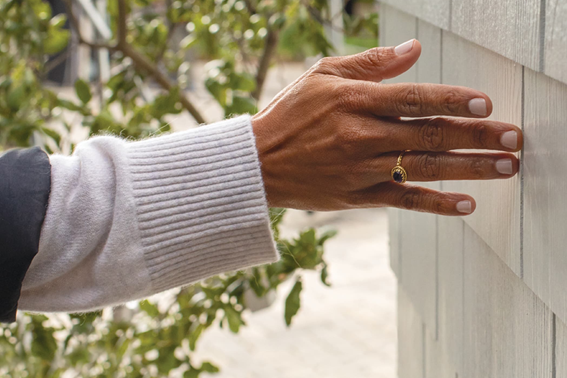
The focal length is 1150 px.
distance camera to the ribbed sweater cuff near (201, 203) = 78.4 centimeters.
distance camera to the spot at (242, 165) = 77.6 centimeters.
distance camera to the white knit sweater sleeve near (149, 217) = 77.9 centimeters.
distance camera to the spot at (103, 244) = 78.4 centimeters.
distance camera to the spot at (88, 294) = 79.6 centimeters.
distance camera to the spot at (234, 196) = 78.0 centimeters.
